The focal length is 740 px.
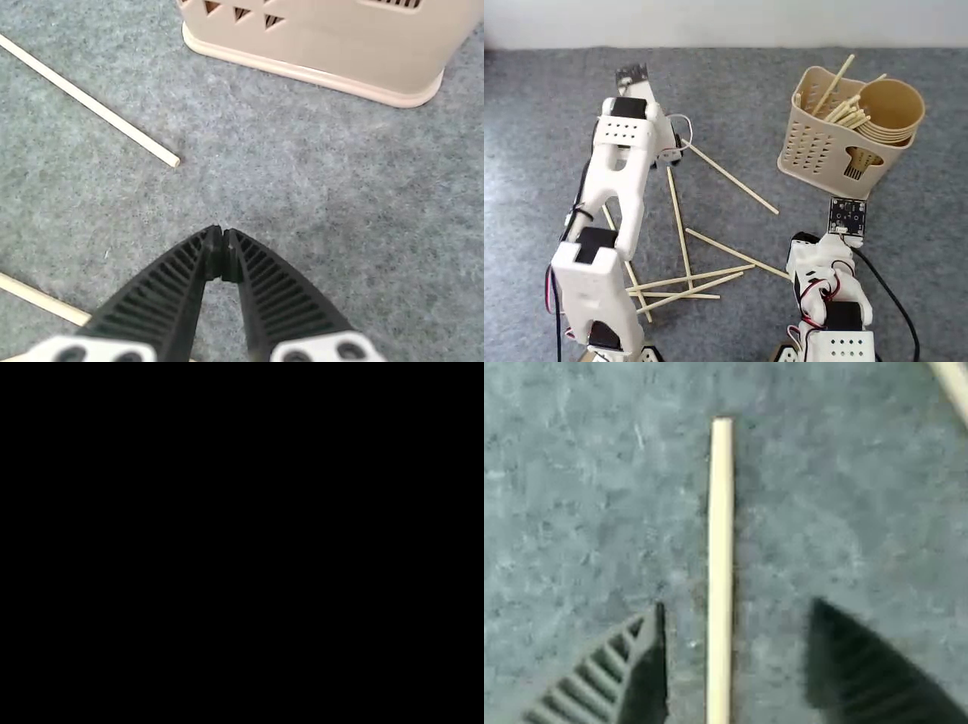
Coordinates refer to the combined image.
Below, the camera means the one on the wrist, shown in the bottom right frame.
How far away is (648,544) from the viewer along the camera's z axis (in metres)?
0.181

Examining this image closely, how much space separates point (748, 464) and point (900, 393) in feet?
0.133

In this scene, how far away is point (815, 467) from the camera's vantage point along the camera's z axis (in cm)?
18.0

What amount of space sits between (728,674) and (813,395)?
74mm

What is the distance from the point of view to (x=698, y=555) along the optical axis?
0.183 m

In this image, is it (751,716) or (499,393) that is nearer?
(499,393)

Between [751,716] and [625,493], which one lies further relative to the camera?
[751,716]

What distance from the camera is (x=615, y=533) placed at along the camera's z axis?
0.179 metres

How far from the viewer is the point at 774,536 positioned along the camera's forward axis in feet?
0.604

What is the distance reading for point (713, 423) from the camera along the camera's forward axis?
173 mm

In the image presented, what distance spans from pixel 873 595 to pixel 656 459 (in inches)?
2.62

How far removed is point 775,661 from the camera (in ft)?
0.636

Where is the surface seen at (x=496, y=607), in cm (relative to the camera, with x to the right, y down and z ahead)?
(-5.6, 1.6, 18.1)

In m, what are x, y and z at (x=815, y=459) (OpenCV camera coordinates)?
(0.022, -0.021, 0.179)

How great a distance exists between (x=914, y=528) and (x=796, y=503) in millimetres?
31

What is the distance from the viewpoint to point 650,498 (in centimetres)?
17.8
